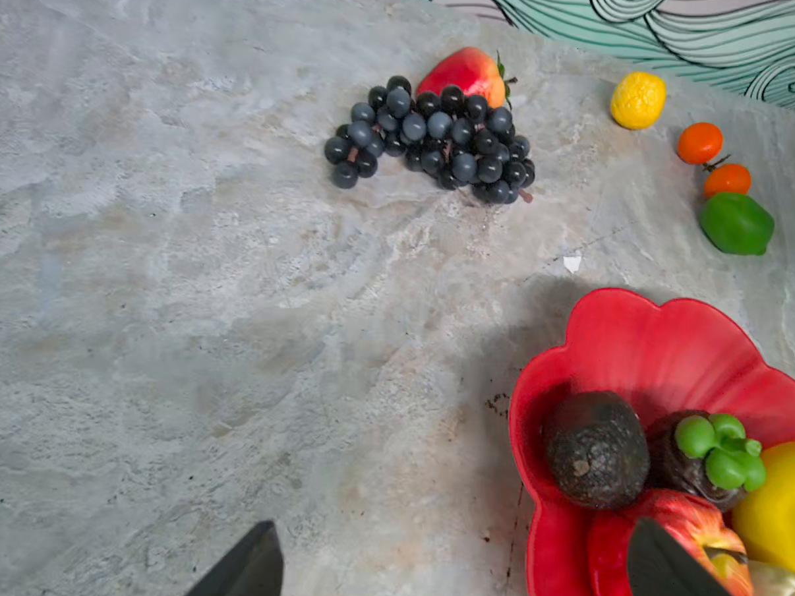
1. If you scatter-plot the objects' pixel coordinates on matplotlib's default y-up axes without inverting them, which of the dark avocado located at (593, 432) or the green fruit located at (738, 223) is plotted higher?
the dark avocado
2. To tow the red scalloped fruit bowl located at (672, 355) closer to the centre of the photo, which side of it should the rope be tied to, left or right?
left
3. If you reflected this image in a mirror held along its side edge, would the reflection show the dark avocado to the right or left of the green fruit located at (738, 223)?
right
4. Reading the image from its right edge, does the green fruit located at (738, 223) come later than the dark avocado?
no
5. In a depth map coloured red for near and blue for far, would the green fruit located at (738, 223) be redder than the dark avocado?
no
